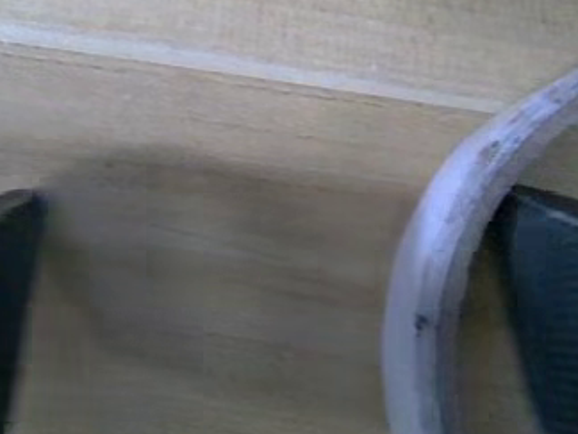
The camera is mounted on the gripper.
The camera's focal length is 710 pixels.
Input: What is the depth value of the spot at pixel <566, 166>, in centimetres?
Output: ~11.3 centimetres
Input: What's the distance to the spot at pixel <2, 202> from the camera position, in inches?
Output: ~3.2 inches
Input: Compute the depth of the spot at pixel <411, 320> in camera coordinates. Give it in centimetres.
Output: ~8.9 centimetres
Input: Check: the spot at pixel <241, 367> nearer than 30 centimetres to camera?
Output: Yep
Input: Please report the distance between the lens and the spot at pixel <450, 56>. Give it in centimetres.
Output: ~11.2 centimetres
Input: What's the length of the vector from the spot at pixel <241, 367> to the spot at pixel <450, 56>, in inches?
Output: ~2.2 inches
